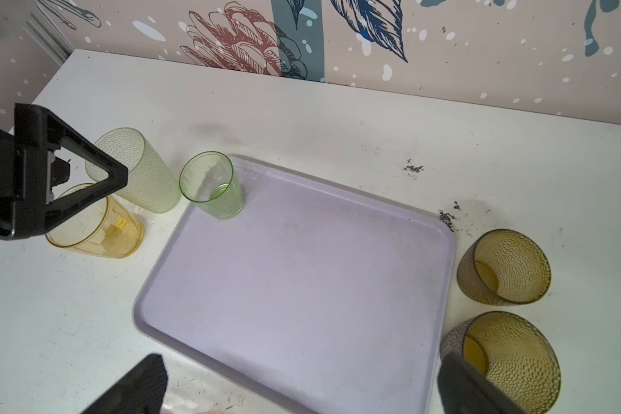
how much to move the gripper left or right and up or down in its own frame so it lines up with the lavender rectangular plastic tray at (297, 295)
Go 5 mm left and 177 mm down.
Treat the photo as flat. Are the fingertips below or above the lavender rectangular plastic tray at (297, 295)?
In the photo, the fingertips are below the lavender rectangular plastic tray at (297, 295).
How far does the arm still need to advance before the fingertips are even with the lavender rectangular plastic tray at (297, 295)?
Around 219 mm forward.
